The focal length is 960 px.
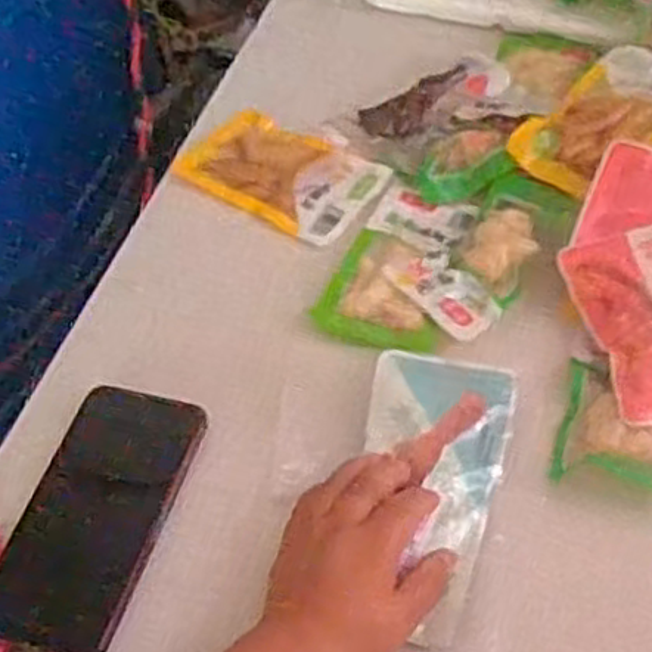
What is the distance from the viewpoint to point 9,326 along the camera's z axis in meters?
0.970

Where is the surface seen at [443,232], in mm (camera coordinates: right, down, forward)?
(79, -61, 658)

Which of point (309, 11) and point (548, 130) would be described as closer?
point (548, 130)

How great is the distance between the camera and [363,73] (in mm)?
792

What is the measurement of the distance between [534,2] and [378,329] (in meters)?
0.324

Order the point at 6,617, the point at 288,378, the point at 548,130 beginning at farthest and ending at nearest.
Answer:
the point at 548,130 > the point at 288,378 > the point at 6,617

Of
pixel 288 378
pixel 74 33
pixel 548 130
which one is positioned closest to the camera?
pixel 288 378

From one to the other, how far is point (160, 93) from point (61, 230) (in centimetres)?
22.5

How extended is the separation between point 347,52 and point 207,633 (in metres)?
0.495

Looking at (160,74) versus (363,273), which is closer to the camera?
(363,273)

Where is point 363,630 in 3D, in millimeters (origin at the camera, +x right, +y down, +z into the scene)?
(18, 147, 451)

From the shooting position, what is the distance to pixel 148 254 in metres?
0.662

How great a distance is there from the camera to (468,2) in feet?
2.573

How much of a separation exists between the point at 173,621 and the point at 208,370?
0.162 m

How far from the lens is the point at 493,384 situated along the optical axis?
558mm

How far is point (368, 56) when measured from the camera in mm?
800

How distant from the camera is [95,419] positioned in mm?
573

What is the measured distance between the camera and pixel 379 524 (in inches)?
18.46

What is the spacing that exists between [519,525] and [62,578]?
0.249 m

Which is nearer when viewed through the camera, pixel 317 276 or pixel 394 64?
pixel 317 276

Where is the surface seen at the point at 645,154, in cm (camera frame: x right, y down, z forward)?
(20.0, -10.5, 61.1)

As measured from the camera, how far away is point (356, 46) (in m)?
0.807

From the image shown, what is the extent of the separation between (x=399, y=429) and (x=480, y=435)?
4.6 centimetres
